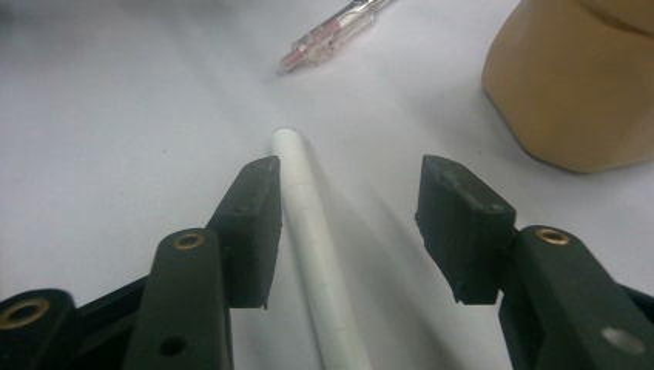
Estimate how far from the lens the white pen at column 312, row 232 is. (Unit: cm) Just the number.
11.7
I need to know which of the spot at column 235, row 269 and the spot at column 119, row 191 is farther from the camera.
spot at column 119, row 191
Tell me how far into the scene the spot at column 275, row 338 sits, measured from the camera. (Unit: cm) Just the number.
10.2
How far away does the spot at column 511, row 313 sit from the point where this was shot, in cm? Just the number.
7.0
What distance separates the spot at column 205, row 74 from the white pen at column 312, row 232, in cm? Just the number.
10.0
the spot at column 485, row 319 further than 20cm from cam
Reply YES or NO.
NO.
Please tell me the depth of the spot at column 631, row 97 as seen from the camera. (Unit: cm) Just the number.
9.4
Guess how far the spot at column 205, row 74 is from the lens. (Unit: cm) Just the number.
16.3
